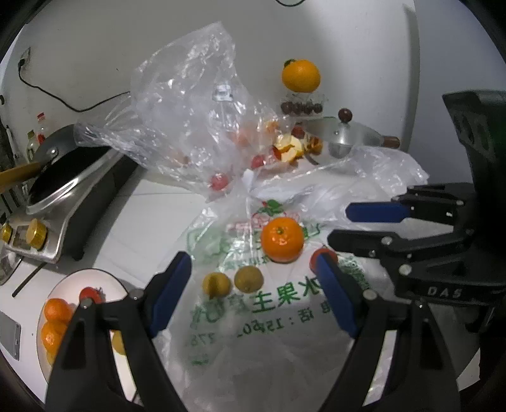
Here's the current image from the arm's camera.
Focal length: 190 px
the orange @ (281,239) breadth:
43 millimeters
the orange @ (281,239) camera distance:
178 millimeters
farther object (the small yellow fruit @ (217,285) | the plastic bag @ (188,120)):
the plastic bag
